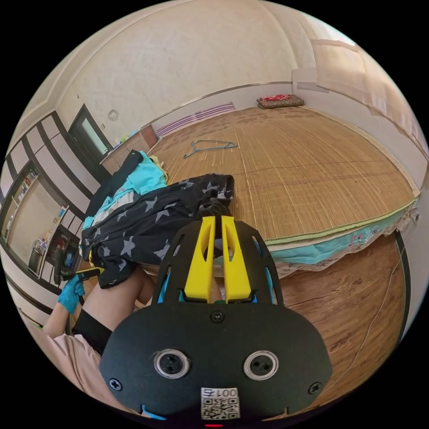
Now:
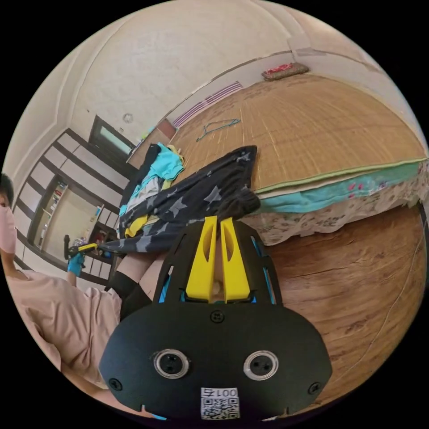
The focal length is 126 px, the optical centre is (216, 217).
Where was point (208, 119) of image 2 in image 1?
[196, 135]
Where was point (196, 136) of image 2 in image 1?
[183, 151]
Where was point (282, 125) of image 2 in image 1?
[287, 162]
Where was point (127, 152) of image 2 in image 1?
[103, 152]
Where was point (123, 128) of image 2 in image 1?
[105, 125]
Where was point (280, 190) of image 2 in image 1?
[296, 243]
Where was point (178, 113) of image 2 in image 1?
[165, 122]
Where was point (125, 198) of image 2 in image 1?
[93, 206]
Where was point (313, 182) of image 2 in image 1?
[327, 235]
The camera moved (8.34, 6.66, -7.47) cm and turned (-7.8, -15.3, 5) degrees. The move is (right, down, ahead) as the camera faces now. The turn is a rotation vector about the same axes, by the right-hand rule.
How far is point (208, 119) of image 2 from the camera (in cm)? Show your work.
Same point in image 1: (196, 135)
Lens distortion: too large to triangulate
Depth ~ 96.7 cm
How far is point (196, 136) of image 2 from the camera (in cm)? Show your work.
Same point in image 1: (183, 151)
Lens distortion: too large to triangulate
Depth ~ 81.7 cm
